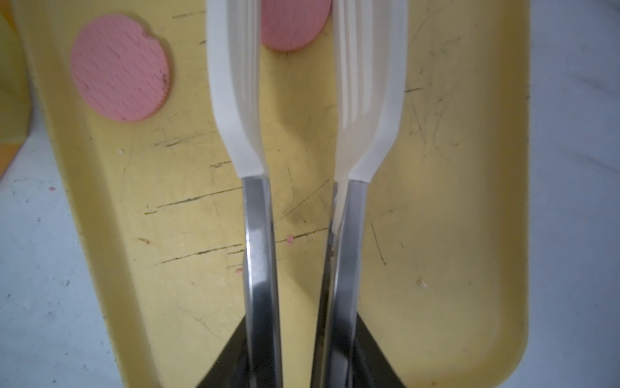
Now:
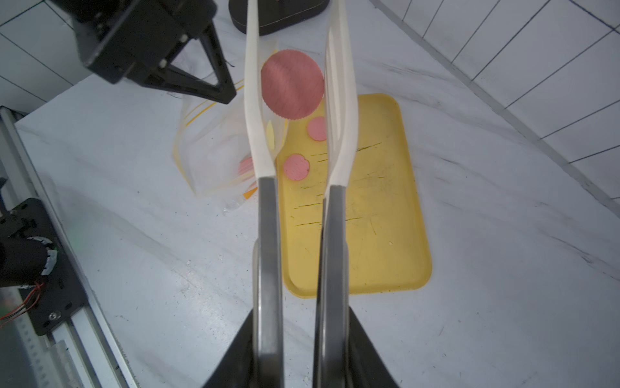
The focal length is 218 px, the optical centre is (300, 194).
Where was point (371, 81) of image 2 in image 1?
out of view
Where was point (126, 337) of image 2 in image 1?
out of view
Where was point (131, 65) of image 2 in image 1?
moved
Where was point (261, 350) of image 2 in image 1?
moved
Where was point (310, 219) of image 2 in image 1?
[198, 241]
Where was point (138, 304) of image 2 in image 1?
out of view
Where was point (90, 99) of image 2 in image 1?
out of view
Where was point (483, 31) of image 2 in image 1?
out of view
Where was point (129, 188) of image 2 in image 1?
out of view
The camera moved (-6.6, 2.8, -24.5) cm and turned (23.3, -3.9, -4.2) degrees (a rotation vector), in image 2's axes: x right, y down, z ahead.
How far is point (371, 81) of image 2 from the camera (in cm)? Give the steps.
Match in image 1: out of view, so can't triangulate
Depth by eye ≈ 41.0 cm
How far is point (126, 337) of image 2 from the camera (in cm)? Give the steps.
Match in image 1: out of view, so can't triangulate
Depth by eye ≈ 31.3 cm
